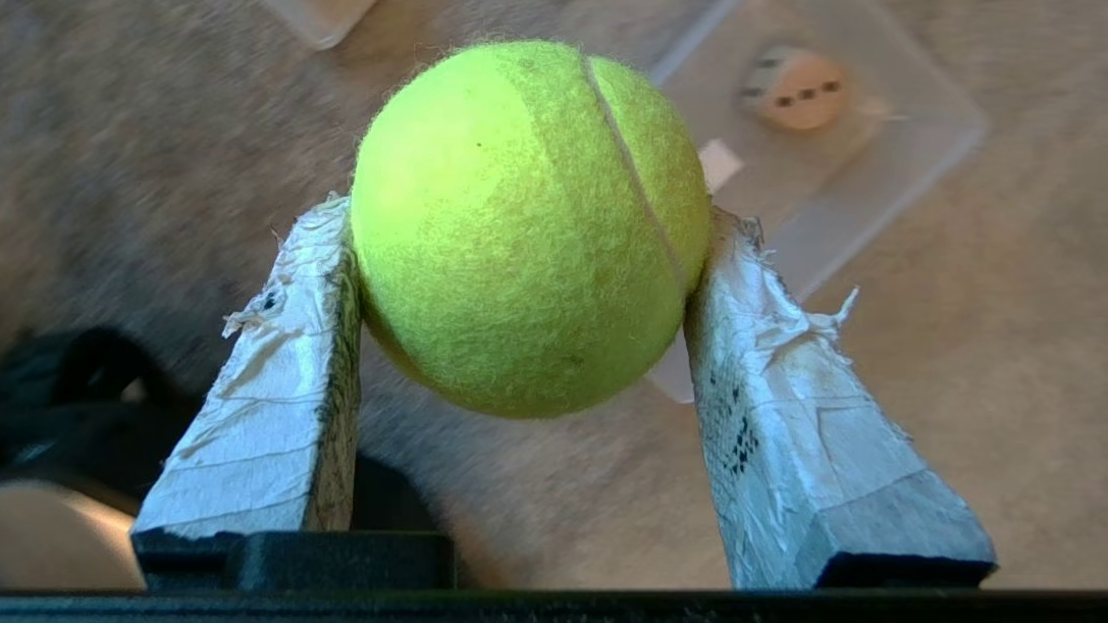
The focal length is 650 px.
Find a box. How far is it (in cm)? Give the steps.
Position in the image: (921, 154)
Endpoints: (712, 7), (896, 213)
Size in the image = √((896 - 712)² + (213 - 7)²) = 276 px
Physical size ≈ 18.4 cm
Depth = focal length · physical size / size in the image = 650 · 18.4 / 276 = 43.3 cm
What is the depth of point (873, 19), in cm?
39.9
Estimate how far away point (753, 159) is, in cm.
48.5
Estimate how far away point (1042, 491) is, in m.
0.56
